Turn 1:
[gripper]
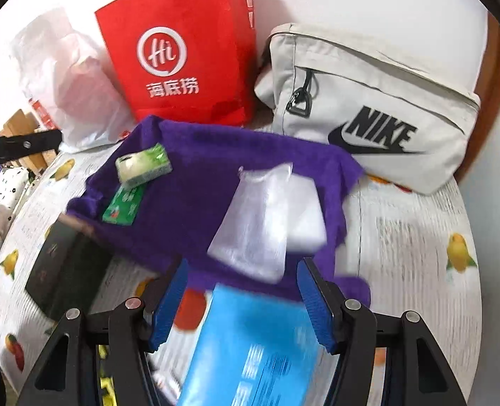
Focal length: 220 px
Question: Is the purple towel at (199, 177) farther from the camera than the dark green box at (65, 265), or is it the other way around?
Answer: purple towel

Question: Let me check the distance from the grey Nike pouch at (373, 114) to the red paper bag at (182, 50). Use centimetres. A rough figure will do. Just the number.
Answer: 26

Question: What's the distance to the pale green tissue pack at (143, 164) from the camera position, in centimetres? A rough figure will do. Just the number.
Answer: 27

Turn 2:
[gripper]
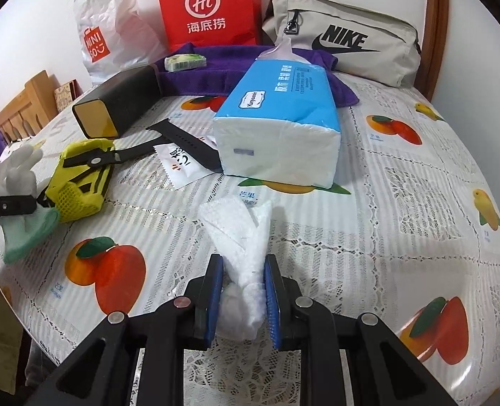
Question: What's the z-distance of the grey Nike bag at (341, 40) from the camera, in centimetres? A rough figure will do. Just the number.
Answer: 31

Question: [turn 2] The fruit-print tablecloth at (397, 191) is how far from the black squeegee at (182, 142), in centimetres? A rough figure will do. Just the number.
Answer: 21

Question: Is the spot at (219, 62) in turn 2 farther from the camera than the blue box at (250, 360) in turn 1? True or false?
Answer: True

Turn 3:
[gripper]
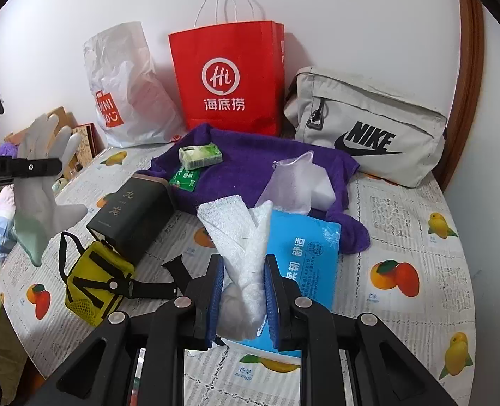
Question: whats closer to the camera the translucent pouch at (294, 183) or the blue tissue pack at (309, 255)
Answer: blue tissue pack

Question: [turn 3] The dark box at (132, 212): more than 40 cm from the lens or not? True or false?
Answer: False

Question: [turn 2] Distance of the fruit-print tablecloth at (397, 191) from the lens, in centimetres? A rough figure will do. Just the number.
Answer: 16

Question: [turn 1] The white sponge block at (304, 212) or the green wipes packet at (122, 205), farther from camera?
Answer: green wipes packet

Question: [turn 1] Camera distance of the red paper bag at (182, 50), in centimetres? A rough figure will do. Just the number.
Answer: 24

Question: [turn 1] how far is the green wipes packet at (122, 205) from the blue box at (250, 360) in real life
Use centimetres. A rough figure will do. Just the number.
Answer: 25

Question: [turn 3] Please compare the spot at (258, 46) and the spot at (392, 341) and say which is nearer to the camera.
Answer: spot at (392, 341)

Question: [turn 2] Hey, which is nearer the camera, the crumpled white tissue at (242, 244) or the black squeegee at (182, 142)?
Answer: crumpled white tissue

